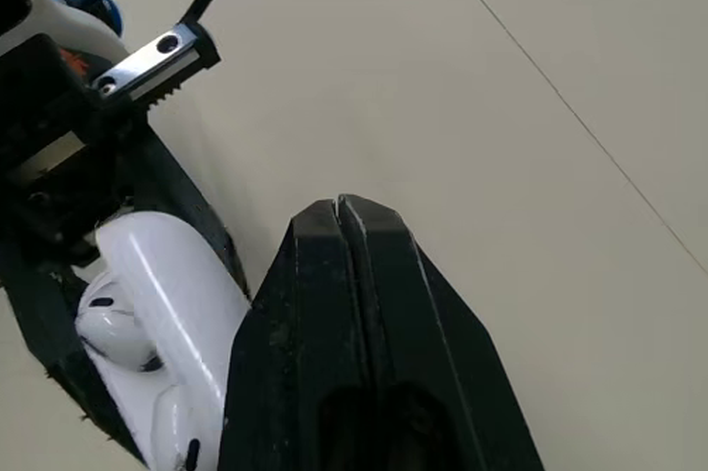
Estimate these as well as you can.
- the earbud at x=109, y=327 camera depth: 8.8 cm
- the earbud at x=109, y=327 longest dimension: 1.5 cm
